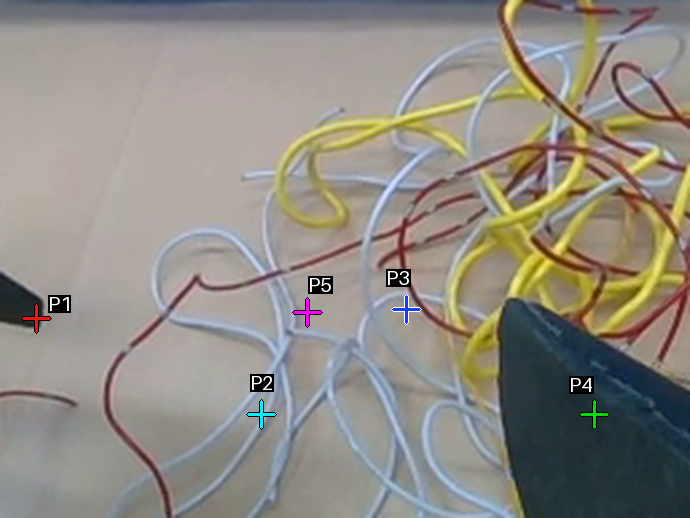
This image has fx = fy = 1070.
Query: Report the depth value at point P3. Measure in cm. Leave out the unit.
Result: 31.7
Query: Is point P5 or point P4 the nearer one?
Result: point P4
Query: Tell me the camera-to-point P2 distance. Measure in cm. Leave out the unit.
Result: 31.7
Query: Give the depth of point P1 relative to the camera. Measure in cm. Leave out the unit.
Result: 28.1
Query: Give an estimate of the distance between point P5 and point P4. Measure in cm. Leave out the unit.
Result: 21.7
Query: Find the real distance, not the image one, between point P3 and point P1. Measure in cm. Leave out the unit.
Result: 10.7
